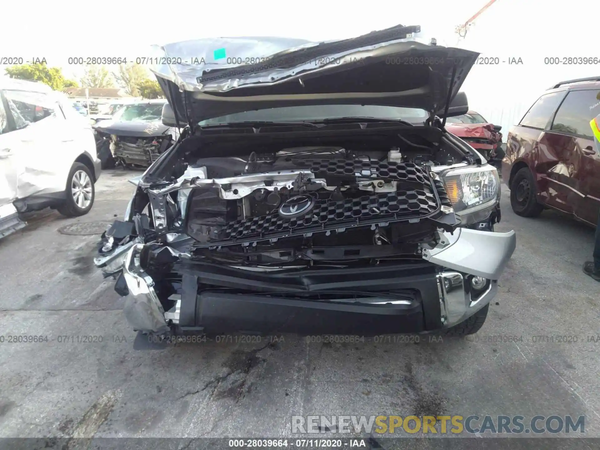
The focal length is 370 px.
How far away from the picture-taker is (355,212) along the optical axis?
1.93 m

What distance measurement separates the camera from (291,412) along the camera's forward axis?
2.07m

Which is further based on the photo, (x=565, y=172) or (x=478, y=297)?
(x=565, y=172)

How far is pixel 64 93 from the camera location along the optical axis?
6.22 metres

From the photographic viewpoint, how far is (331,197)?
2.22 meters

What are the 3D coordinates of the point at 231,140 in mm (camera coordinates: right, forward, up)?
(-544, 2975, 674)

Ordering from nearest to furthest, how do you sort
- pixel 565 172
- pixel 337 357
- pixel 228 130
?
pixel 337 357, pixel 228 130, pixel 565 172

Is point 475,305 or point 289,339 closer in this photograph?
point 475,305

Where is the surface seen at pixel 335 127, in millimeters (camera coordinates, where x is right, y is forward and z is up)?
(282, 2938, 764)

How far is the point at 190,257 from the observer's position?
6.99 feet

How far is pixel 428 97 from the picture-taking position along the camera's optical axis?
290 centimetres

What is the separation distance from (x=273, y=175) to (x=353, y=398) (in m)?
1.37

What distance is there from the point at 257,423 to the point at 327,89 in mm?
2286

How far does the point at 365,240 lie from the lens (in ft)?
7.05

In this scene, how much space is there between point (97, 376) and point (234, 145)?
1.89 m

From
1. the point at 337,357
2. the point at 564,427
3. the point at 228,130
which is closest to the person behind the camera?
the point at 564,427

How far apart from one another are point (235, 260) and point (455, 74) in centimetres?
192

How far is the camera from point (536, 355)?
255 centimetres

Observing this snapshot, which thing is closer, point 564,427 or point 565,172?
point 564,427

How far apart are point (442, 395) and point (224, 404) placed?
4.17ft

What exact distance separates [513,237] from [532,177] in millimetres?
3568

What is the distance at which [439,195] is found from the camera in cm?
198

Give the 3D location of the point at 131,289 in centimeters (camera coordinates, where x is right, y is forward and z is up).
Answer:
(-91, 202, -35)
